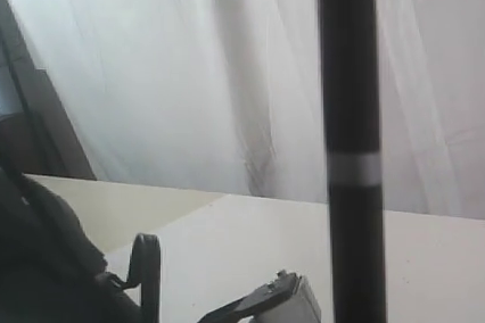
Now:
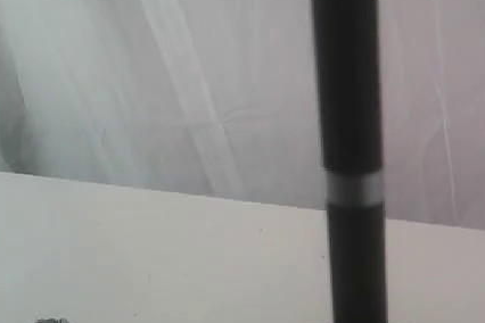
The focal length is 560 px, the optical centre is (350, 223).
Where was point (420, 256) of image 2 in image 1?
out of view
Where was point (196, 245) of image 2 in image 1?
[418, 256]
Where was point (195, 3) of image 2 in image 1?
[432, 24]
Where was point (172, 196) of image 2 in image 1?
[395, 214]
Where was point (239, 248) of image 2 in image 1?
[464, 261]
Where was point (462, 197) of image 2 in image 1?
out of view
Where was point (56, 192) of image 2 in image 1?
[290, 212]
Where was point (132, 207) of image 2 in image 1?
hidden
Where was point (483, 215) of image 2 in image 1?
out of view
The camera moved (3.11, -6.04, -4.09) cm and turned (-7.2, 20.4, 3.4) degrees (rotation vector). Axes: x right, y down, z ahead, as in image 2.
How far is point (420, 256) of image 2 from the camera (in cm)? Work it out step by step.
In image 1: out of view, so can't triangulate
Depth by eye ≈ 54.4 cm
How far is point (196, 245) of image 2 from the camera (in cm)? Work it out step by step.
In image 1: (418, 256)
Lens distortion: small
With the camera's turn undone = (418, 256) rotated by (7.2, -20.4, -3.4) degrees = (215, 187)
Disparity in y = 187 - 245 = -58 px
Pixels from centre = 187 - 223 = -36 px
Depth = (focal length × move down - pixels from centre × move ahead) / disparity = (560 × (-6.04) - (-36) × (-4.09)) / (-58) = (-3382.4 - 147.24) / (-58) = -3529.64 / (-58) = 60.9 cm
